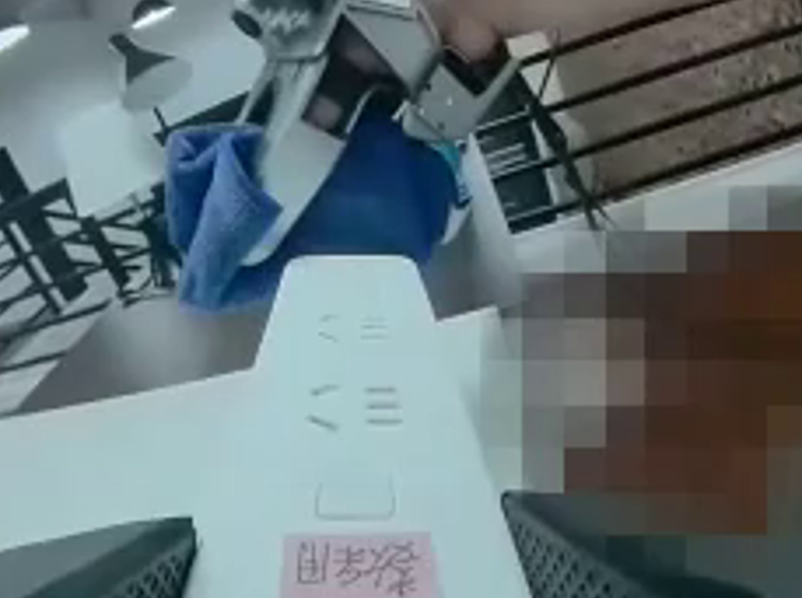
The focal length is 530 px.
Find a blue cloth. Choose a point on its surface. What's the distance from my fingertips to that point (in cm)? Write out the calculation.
Where the fingertips would meet: at (367, 466), depth ≈ 11.0 cm
Blue cloth: at (393, 190), depth ≈ 25.3 cm
Forward = object depth - fingertip depth = 25.3 - 11.0 = 14.3 cm
Right of the fingertips ≈ 2.2 cm
Down from the fingertips ≈ -7.0 cm
Total distance = √(forward² + right² + down²) = √(14.3² + 2.2² + (-7.0)²) = 16.1 cm
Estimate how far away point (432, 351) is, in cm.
14.3
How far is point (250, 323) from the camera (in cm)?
70.9
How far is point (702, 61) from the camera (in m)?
1.452
